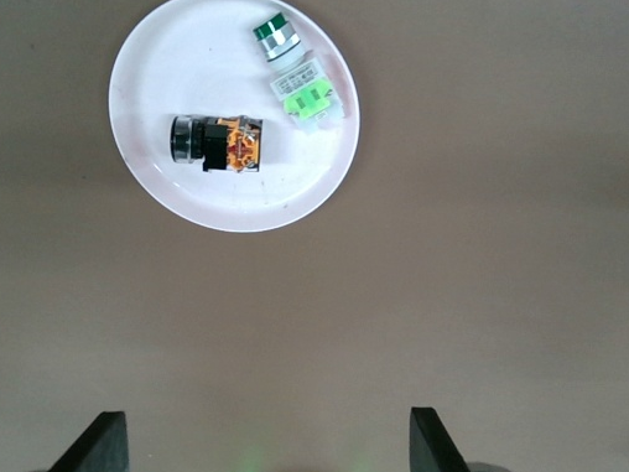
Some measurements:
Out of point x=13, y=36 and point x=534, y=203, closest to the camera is point x=13, y=36.
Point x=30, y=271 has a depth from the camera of 45 cm.
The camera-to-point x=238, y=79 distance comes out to 36 cm.
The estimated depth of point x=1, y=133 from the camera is 38 cm.
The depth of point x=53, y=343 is 50 cm.
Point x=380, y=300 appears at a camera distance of 47 cm.
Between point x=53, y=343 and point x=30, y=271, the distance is 9 cm.
